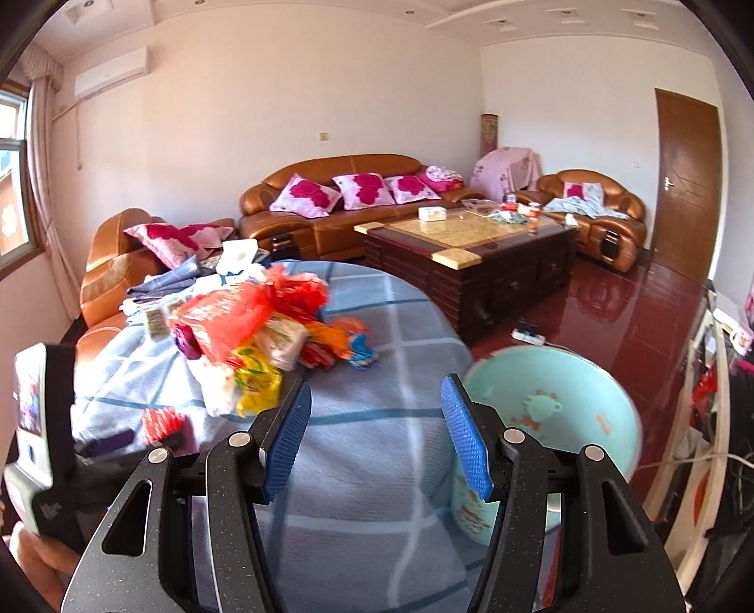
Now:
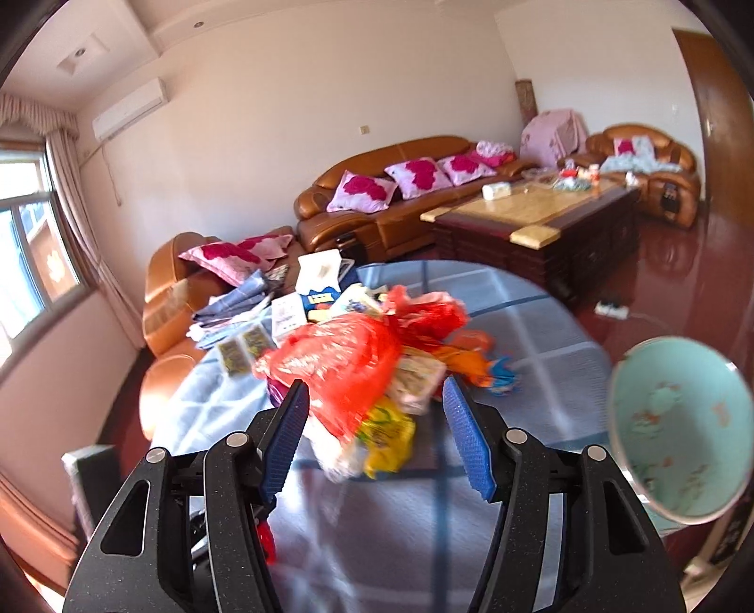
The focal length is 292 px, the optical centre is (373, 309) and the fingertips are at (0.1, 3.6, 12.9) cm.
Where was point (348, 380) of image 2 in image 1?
[228, 325]
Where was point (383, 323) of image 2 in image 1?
[264, 291]
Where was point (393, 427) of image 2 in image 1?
[265, 379]
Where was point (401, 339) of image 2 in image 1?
[278, 307]
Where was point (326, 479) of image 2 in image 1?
[208, 414]
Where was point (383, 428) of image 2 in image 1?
[257, 377]
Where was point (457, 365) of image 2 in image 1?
[324, 337]
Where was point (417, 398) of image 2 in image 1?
[281, 352]
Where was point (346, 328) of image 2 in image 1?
[235, 290]
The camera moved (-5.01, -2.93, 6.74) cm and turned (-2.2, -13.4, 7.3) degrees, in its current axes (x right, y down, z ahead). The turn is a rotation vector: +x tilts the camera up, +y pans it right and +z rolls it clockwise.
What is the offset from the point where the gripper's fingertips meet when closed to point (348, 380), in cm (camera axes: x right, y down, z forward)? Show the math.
In image 1: (228, 325)
Lens distortion: small
With the camera's turn undone = (228, 325) rotated by (2.2, 13.4, -7.3) degrees = (308, 326)
Shift in y = 326 - 380 = -54 px
Pixels from centre = 326 - 309 = 17 px
Depth = (focal length · move down - pixels from centre · move ahead) / shift = (292 · (-2.93) - 17 · 6.74) / (-54) = (-855.56 - 114.58) / (-54) = -970.14 / (-54) = 18.0 cm
Right of the camera = (x - centre x) · depth / focal length = (348 - 373) · 18.0 / 292 = -1.5 cm
Down from the camera = (y - centre y) · depth / focal length = (380 - 309) · 18.0 / 292 = 4.4 cm
Offset = (right, down, depth) - fingertips = (-1.5, 4.4, 18.0) - (0.1, 3.6, 12.9) = (-1.6, 0.8, 5.1) cm
If I closed now, would that point be between the fingertips? no
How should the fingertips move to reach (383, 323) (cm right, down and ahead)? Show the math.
In image 1: (264, 291)
Lens distortion: too large to triangulate
Estimated depth ≈ 20.9 cm
Right of the camera = (x - centre x) · depth / focal length = (383 - 373) · 20.9 / 292 = 0.7 cm
Down from the camera = (y - centre y) · depth / focal length = (323 - 309) · 20.9 / 292 = 1.0 cm
Offset = (right, down, depth) - fingertips = (0.7, 1.0, 20.9) - (0.1, 3.6, 12.9) = (0.6, -2.6, 8.0) cm
If I closed now, would that point be between the fingertips? no
